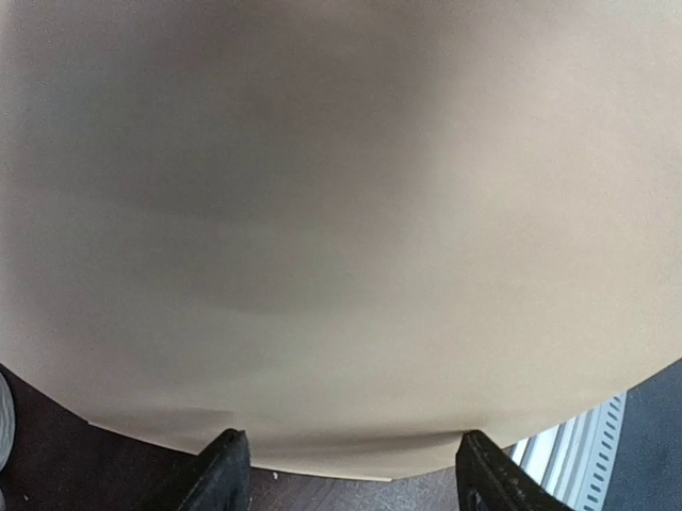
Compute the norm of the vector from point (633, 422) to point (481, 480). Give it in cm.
36.0 cm
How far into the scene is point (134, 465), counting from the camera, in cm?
18.6 cm
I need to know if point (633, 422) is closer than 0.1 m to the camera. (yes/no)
no
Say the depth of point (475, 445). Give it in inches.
3.3 in
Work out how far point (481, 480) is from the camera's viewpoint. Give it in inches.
3.0 in
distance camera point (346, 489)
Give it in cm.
21.3 cm
